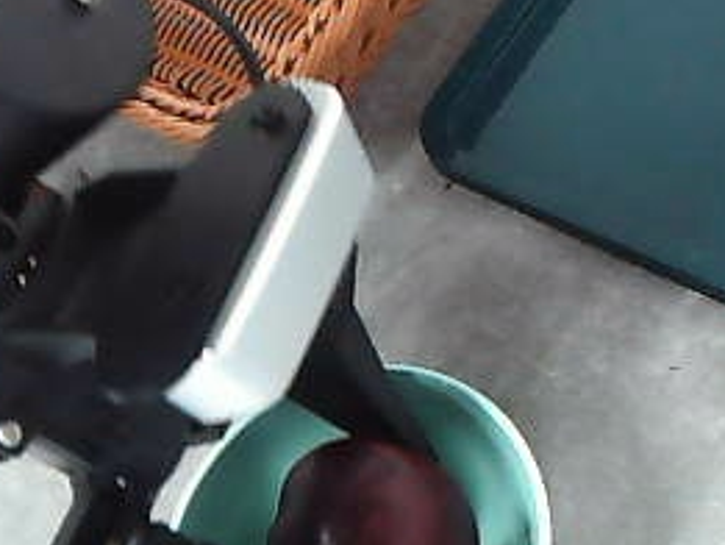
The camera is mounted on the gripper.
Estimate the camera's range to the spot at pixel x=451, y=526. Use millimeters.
342 mm
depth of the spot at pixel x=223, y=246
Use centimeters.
25.1 cm
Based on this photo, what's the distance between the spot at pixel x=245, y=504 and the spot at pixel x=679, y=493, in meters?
0.135 m
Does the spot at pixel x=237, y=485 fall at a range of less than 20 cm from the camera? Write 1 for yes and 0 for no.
0
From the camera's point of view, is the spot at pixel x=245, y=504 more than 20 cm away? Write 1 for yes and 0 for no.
1
